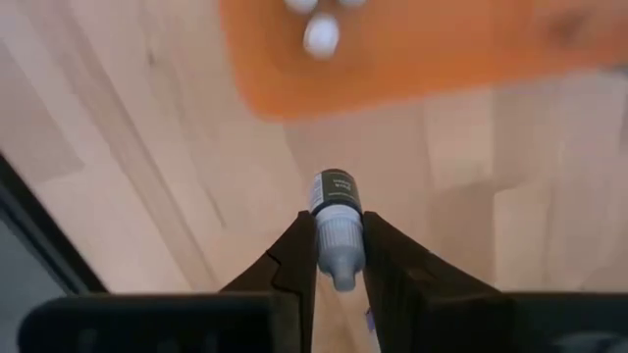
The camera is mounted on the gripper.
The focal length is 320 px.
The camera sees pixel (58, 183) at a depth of 221 millimeters.
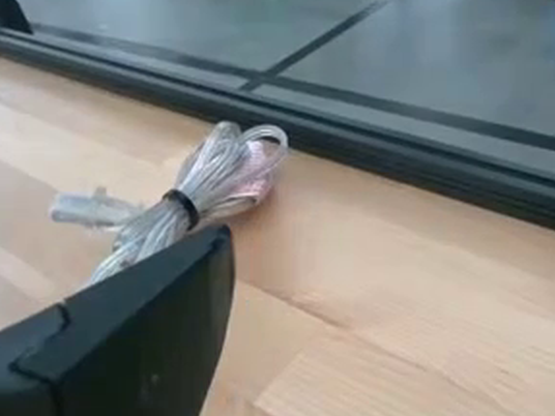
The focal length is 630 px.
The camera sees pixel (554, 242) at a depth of 281 millimeters.
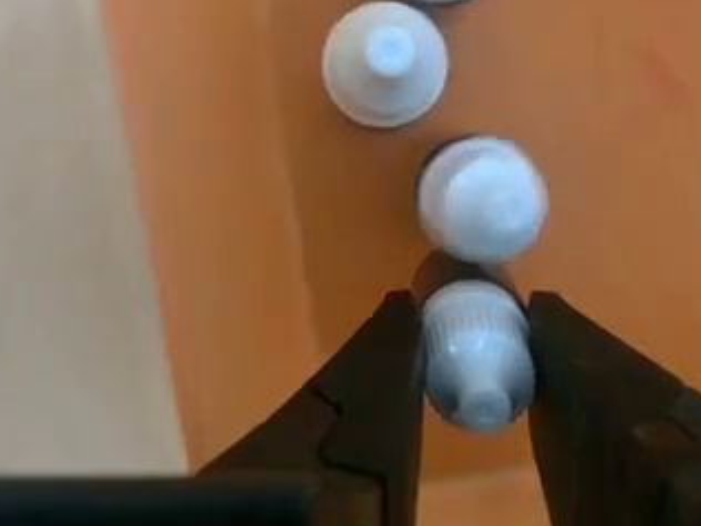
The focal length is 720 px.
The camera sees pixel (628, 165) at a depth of 135 millimeters.
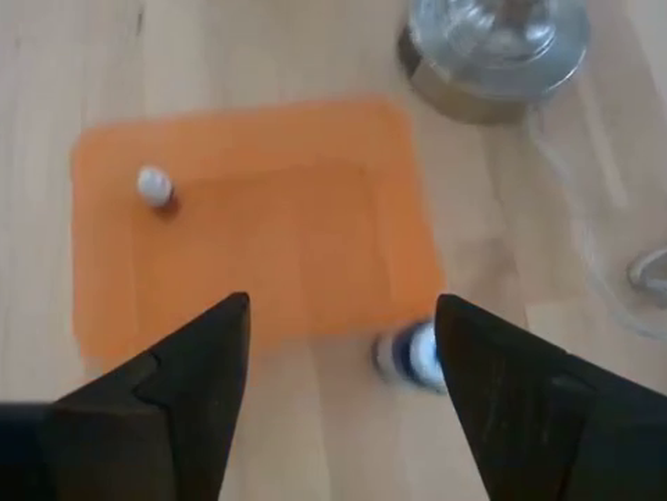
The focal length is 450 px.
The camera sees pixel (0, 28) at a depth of 310 millimeters.
